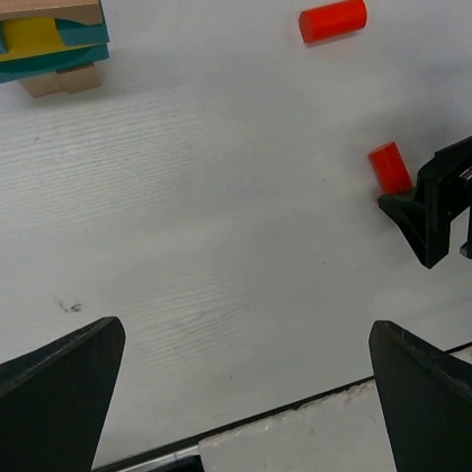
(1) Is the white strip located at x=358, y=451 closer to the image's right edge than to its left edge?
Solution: Yes
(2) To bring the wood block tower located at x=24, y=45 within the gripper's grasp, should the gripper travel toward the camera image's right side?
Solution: No
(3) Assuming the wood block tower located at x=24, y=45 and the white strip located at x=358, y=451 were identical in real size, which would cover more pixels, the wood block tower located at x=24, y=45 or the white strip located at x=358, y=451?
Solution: The wood block tower
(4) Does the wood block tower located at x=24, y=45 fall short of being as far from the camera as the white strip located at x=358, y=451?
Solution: Yes
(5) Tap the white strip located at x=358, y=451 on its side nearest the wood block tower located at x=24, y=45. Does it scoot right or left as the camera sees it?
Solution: Right
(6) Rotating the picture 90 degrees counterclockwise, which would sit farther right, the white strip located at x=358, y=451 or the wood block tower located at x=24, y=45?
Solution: The white strip
